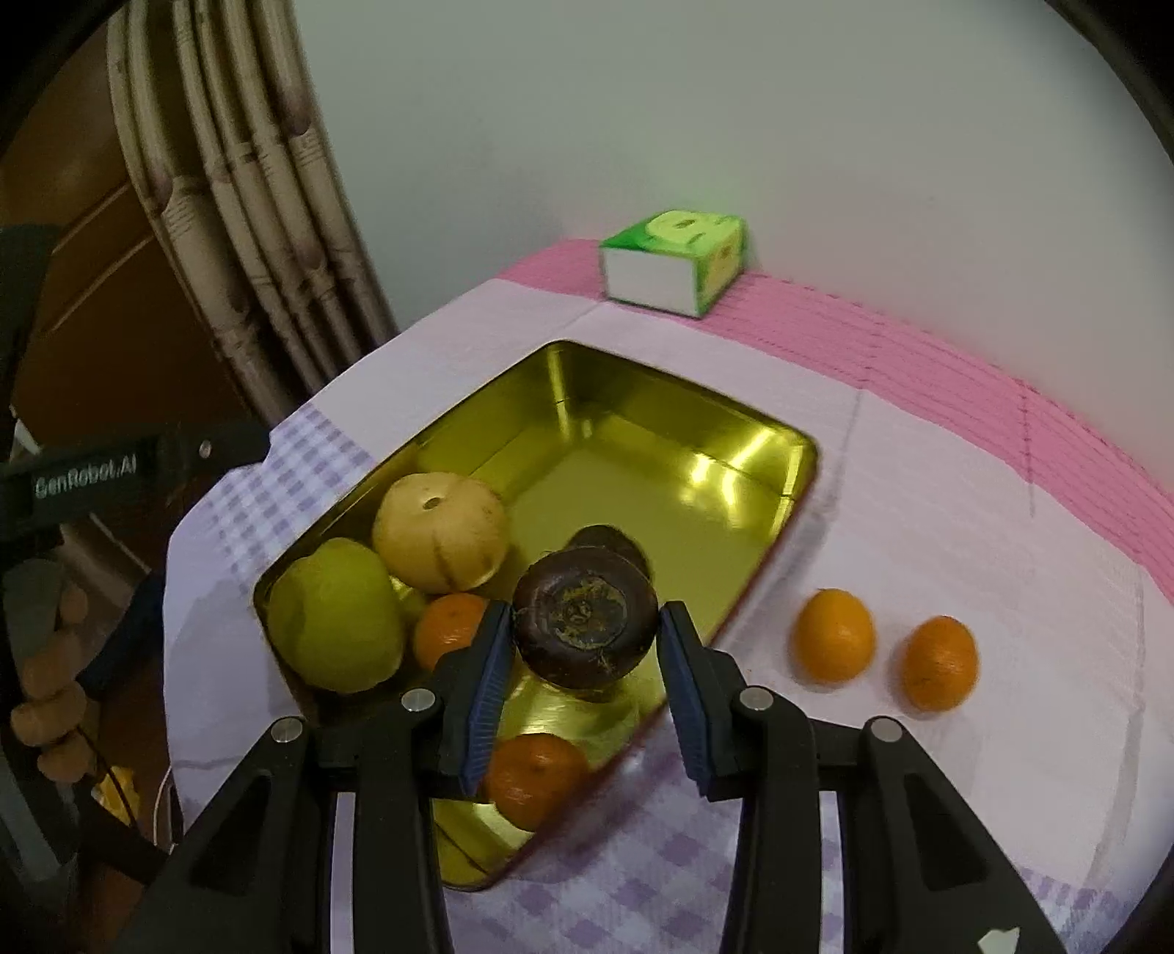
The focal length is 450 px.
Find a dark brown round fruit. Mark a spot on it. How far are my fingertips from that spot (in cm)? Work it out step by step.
Where the fingertips would meet: at (587, 621), depth ≈ 12.9 cm
Dark brown round fruit: at (585, 607), depth ≈ 10.6 cm
Ahead = object depth - fingertip depth = 10.6 - 12.9 = -2.3 cm
Right of the fingertips ≈ -0.1 cm
Down from the fingertips ≈ -1.0 cm
Total distance = √(ahead² + right² + down²) = √((-2.3)² + (-0.1)² + (-1.0)²) = 2.5 cm
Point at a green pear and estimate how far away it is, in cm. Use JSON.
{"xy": [336, 624], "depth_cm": 15.8}
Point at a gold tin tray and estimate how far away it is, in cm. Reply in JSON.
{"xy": [585, 435], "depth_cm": 27.8}
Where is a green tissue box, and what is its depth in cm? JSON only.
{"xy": [674, 260], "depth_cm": 32.5}
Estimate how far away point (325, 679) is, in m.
0.162
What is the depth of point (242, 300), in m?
0.727
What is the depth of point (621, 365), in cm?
24.9
